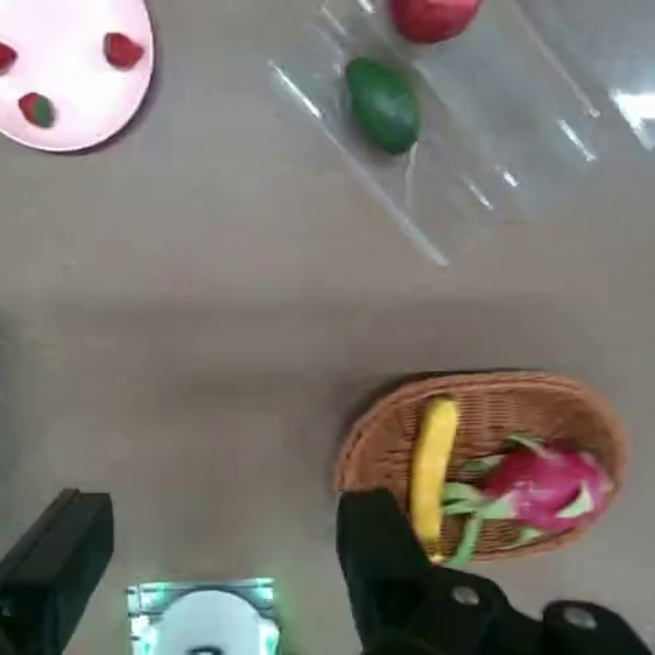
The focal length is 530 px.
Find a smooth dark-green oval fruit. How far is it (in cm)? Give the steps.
Location: (385, 108)
Opposite edges: (360, 57), (406, 150)
Span in the image = √((406 - 360)² + (150 - 57)²) = 104 px
Physical span ≈ 9.6 cm
Depth = focal length × physical span / span in the image = 530 × 9.6 / 104 = 48.9 cm
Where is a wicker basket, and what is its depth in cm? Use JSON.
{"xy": [546, 405], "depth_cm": 63.9}
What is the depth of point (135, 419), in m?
0.65
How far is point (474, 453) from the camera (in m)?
0.67
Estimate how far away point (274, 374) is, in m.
0.64
